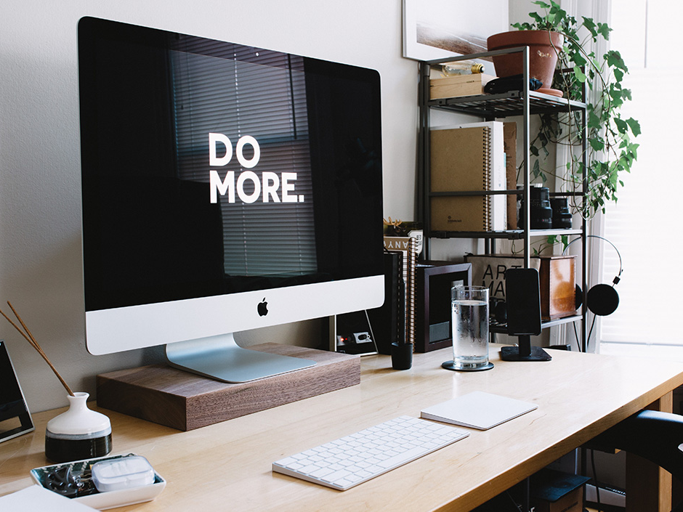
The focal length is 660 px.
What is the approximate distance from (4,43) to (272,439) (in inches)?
31.9

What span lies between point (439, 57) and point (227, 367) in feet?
4.42

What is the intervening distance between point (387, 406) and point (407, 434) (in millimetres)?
194

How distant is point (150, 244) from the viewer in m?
1.11

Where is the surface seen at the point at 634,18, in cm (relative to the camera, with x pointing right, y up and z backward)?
(111, 90, -249)

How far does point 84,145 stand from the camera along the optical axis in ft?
3.35

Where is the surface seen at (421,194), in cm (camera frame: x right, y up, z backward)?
(26, 20, -217)

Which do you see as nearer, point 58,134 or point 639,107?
point 58,134

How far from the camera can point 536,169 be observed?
253 centimetres

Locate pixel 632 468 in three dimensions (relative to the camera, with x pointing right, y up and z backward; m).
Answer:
(0.68, -0.50, -1.53)

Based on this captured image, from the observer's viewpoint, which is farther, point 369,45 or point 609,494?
point 609,494

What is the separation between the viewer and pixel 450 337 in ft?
6.12

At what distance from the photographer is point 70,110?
4.08ft

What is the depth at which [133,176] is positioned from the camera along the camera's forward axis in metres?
1.09

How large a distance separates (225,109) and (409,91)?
0.99 metres

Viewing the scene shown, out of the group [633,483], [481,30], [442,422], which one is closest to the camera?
[442,422]

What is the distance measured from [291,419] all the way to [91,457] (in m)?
0.34

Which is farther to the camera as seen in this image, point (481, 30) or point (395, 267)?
point (481, 30)

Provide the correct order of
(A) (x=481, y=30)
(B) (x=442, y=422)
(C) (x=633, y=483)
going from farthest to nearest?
1. (A) (x=481, y=30)
2. (C) (x=633, y=483)
3. (B) (x=442, y=422)

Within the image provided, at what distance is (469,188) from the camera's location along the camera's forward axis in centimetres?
210

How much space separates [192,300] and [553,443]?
64 cm

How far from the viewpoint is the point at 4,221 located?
1.16 m

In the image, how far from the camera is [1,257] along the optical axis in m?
1.16
